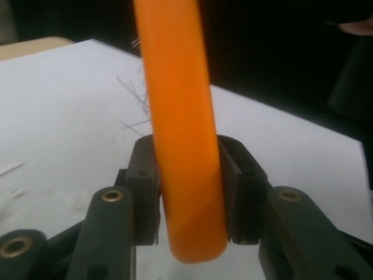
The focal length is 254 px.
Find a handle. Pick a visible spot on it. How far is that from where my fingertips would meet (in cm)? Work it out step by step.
Where the fingertips would meet: pixel (183, 157), depth: about 11.4 cm
Handle: pixel (180, 117), depth: about 8.4 cm
Forward = object depth - fingertip depth = 8.4 - 11.4 = -3.0 cm
Right of the fingertips: about -0.4 cm
Down from the fingertips: about -1.5 cm
Total distance = sqrt(forward^2 + right^2 + down^2) = sqrt((-3.0)^2 + (-0.4)^2 + (-1.5)^2) = 3.4 cm
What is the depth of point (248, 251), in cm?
19.2
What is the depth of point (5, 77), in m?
0.333
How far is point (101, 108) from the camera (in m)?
0.316
